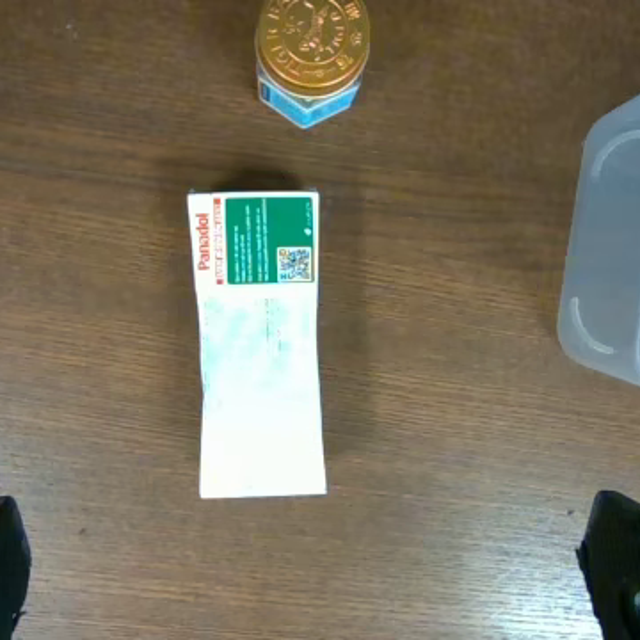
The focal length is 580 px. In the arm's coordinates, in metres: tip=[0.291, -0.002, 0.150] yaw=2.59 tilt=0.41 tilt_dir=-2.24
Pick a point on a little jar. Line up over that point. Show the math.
Little jar: at (310, 52)
Going straight down, the gripper lands at: (292, 391)
Offset right in the picture ≈ 0.005 m
Offset up in the picture ≈ 0.122 m
Picture right, in the arm's axes = (cos(yaw), sin(yaw)) = (cos(2.59), sin(2.59)) = (-0.852, 0.524)
Picture up, in the arm's axes = (-sin(yaw), cos(yaw)) = (-0.524, -0.852)
Move = offset right · picture right + offset up · picture up = 0.005 · (-0.852, 0.524) + 0.122 · (-0.524, -0.852) = (-0.068, -0.101) m
Goal = tip + move = (0.291, -0.002) + (-0.068, -0.101) = (0.223, -0.103) m
Length of the move = √((-0.068)² + (-0.101)²) = 0.122 m
Lined up already (within 0.02 m)? 0.122 ≥ 0.02, so no
